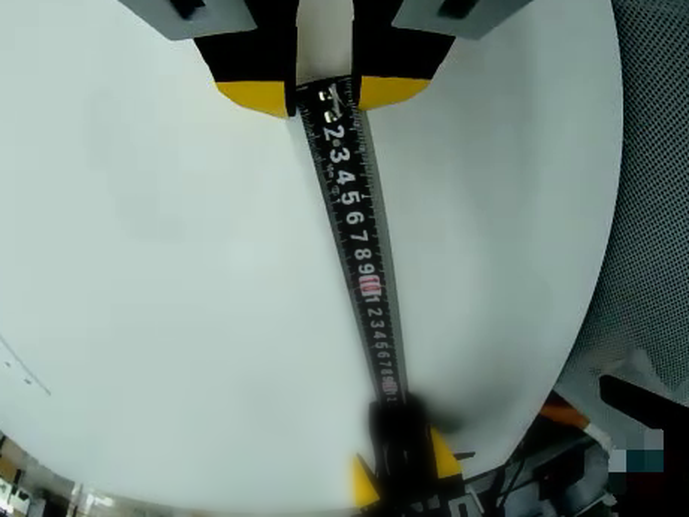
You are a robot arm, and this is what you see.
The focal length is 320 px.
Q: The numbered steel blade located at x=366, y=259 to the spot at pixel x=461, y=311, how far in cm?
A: 8.5 cm
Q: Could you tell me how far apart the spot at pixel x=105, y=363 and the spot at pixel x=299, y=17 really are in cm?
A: 27.8 cm
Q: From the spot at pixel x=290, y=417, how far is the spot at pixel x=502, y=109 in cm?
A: 27.2 cm
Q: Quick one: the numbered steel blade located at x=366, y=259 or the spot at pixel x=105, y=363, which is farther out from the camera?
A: The spot at pixel x=105, y=363
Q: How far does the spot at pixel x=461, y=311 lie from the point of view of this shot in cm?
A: 20.1 cm
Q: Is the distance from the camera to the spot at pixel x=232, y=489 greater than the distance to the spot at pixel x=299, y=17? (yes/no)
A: Yes
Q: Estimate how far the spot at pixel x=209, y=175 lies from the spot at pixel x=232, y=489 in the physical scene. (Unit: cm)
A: 45.4 cm
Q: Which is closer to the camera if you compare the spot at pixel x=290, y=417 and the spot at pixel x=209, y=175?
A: The spot at pixel x=209, y=175
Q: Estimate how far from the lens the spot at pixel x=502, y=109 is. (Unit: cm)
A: 13.4 cm
